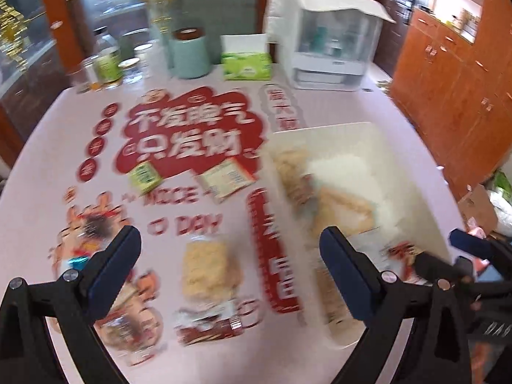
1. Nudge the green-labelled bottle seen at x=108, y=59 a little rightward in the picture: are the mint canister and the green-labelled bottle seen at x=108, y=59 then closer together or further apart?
Closer together
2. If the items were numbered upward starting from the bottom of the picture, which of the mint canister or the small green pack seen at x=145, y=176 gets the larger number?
The mint canister
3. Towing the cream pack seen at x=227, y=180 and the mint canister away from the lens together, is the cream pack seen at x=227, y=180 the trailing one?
Yes
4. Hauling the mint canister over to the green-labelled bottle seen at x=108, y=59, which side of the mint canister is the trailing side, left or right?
Right
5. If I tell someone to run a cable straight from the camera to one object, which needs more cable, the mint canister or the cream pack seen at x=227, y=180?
The mint canister
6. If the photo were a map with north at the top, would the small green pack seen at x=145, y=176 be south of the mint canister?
Yes
